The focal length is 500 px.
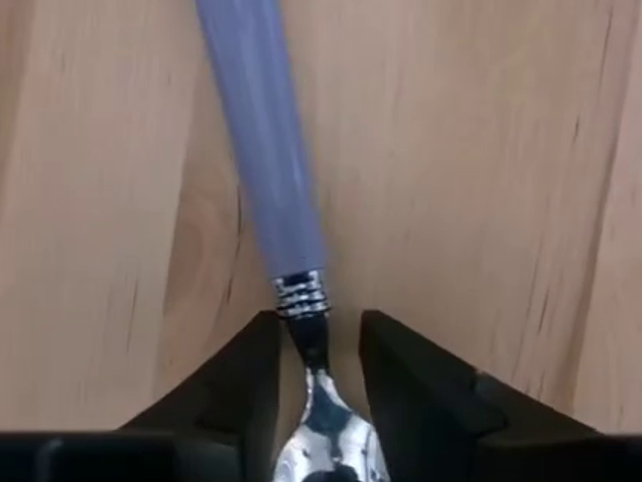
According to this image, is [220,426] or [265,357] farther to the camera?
[265,357]

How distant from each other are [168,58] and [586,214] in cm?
8.8

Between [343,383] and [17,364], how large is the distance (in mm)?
70

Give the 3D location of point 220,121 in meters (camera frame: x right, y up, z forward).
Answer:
(-0.020, 0.023, 0.096)

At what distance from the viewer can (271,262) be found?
9.2cm

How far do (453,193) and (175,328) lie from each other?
63mm

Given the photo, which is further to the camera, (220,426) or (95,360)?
(95,360)

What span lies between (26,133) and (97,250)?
29mm

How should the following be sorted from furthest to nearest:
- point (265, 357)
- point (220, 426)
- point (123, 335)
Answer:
point (123, 335)
point (265, 357)
point (220, 426)

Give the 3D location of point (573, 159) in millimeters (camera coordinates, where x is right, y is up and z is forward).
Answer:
(50, 16, 103)

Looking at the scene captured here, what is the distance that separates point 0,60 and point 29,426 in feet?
0.260

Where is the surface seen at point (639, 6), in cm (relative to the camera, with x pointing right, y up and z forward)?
(6.2, 4.6, 10.2)

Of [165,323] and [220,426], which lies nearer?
[220,426]

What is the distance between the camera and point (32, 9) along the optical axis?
0.099 metres

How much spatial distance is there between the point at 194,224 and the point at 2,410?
61mm

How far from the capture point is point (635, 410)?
10.5cm

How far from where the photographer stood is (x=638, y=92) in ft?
0.336

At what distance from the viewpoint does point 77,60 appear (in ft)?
0.314

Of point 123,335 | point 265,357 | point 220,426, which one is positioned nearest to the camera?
point 220,426

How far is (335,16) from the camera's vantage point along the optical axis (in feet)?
0.324

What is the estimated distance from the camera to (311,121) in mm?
97

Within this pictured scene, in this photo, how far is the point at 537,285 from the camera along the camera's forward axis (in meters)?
0.104

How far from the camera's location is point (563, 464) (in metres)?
0.047
